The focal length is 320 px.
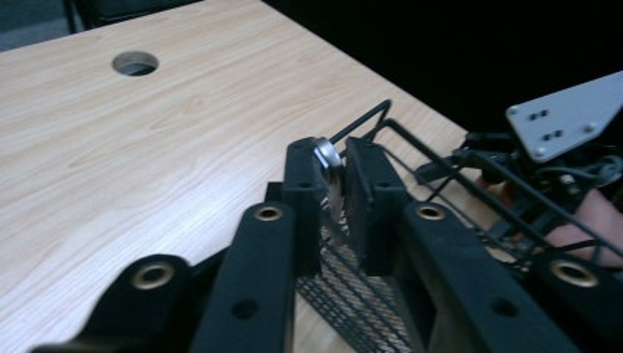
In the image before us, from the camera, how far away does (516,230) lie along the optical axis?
253 millimetres

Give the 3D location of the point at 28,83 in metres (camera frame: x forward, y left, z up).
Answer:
(0.319, 0.285, 0.094)

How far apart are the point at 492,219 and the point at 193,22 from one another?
45.4cm

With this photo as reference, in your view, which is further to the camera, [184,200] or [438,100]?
[438,100]

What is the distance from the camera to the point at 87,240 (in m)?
0.238

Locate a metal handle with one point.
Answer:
[328, 156]

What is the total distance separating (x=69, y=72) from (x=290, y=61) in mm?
253

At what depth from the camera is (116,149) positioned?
293mm

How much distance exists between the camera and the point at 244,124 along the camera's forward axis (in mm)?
345

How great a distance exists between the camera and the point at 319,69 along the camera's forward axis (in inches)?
17.13

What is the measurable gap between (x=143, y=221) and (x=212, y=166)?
0.077 metres

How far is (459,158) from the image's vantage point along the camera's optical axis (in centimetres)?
31.4

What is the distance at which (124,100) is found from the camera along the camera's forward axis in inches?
13.02

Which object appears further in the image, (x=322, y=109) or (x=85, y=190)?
(x=322, y=109)

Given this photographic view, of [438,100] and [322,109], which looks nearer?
[322,109]

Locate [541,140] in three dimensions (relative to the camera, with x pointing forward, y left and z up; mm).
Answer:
(231, -168, 27)

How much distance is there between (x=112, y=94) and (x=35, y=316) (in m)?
0.220

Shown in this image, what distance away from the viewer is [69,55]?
35.5 cm
